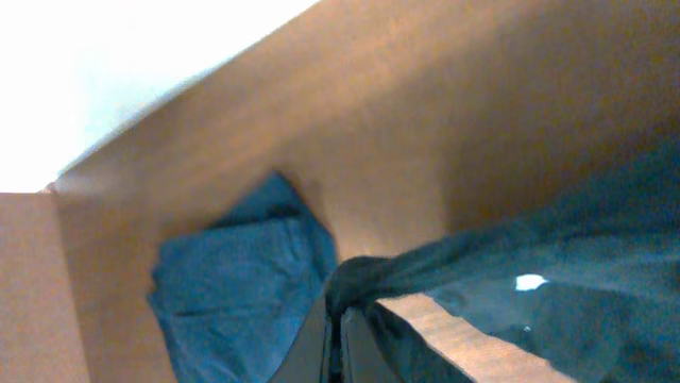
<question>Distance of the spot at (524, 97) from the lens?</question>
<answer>32.1 centimetres</answer>
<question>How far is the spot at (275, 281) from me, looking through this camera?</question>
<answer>39.0 centimetres</answer>
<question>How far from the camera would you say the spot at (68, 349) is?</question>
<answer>58.9 centimetres</answer>
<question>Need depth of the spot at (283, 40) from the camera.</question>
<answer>43.3 centimetres</answer>
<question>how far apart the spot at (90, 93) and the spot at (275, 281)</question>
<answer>35.4 centimetres</answer>
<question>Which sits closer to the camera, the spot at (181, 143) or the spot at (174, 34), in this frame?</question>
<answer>The spot at (174, 34)</answer>
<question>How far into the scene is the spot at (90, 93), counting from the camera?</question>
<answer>45.5 centimetres</answer>
